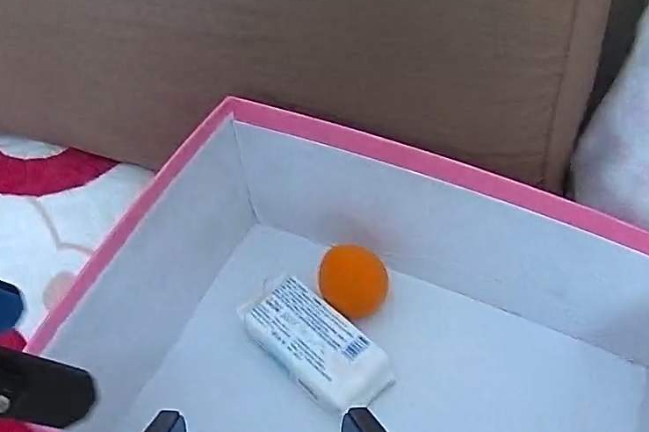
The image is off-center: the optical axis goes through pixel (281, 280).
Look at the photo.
Locate the orange egg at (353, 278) in 3D relative to the camera. Output x, y, z in inches, where the axes are x forward, y right, z up.

(14.4, 2.0, 0.0)

